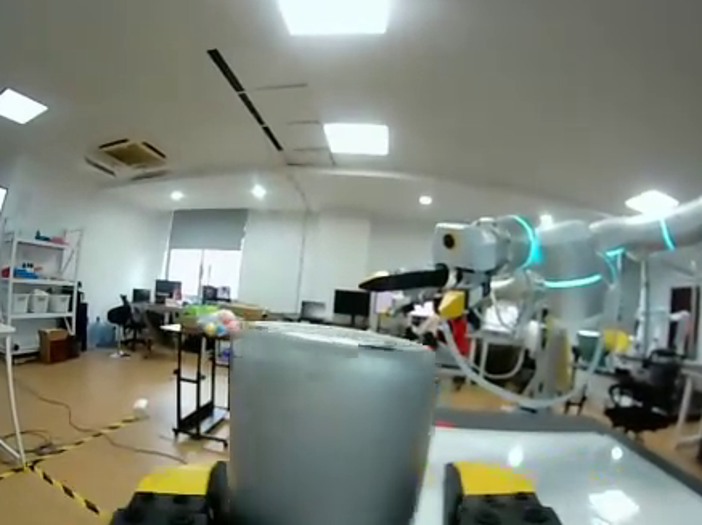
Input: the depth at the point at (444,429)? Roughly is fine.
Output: 21 in
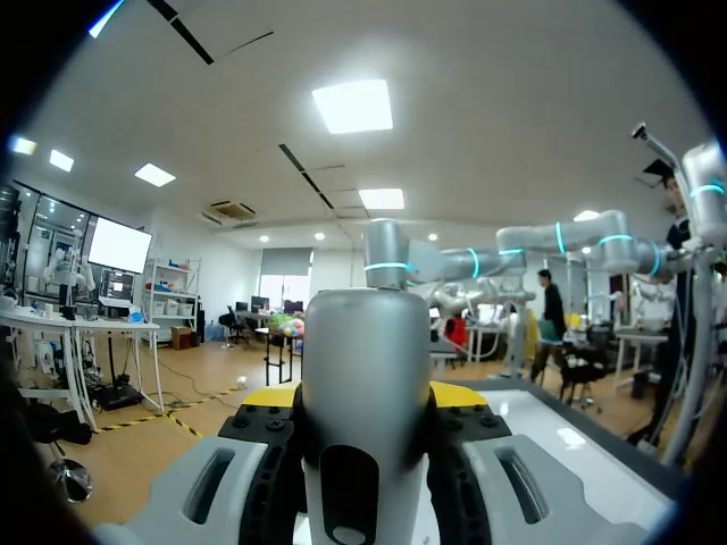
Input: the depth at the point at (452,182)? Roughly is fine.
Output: 110 in
